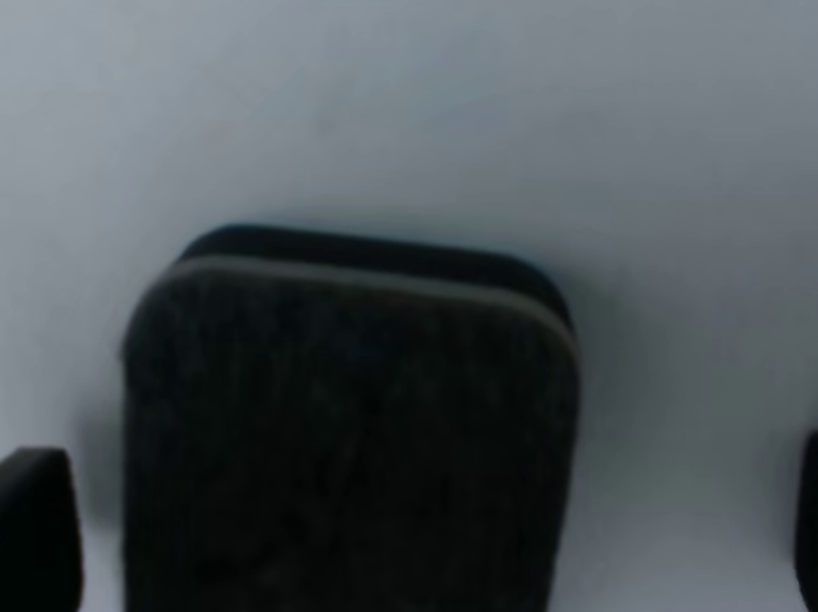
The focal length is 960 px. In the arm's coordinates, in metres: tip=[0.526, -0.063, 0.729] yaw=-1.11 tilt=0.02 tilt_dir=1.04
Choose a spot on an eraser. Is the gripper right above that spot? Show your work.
Eraser: at (352, 429)
Where the gripper would land: (440, 490)
Error right in the picture ≈ -0.010 m
Error up in the picture ≈ 0.014 m
Picture right, in the arm's axes = (cos(yaw), sin(yaw)) = (cos(-1.11), sin(-1.11)) = (0.445, -0.896)
Picture up, in the arm's axes = (-sin(yaw), cos(yaw)) = (0.896, 0.445)
Move = error right × picture right + error up × picture up = -0.010 × (0.445, -0.896) + 0.014 × (0.896, 0.445) = (0.008, 0.015) m
Target = tip + move = (0.526, -0.063) + (0.008, 0.015) = (0.534, -0.048) m
Length of the move = √(0.008² + 0.015²) = 0.017 m
Lined up (within 0.02 m)? 0.017 < 0.02, so yes
